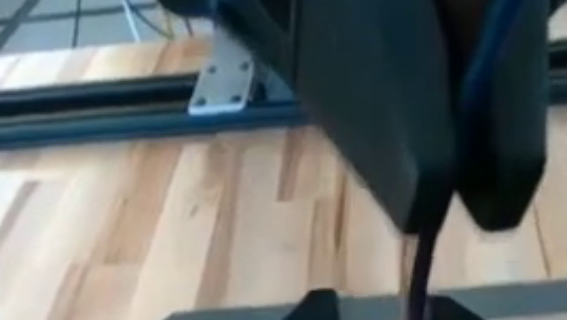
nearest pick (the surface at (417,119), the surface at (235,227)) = the surface at (417,119)
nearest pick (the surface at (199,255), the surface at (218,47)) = the surface at (199,255)
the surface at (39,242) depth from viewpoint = 52cm
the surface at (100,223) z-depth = 52cm
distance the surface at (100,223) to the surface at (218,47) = 22cm
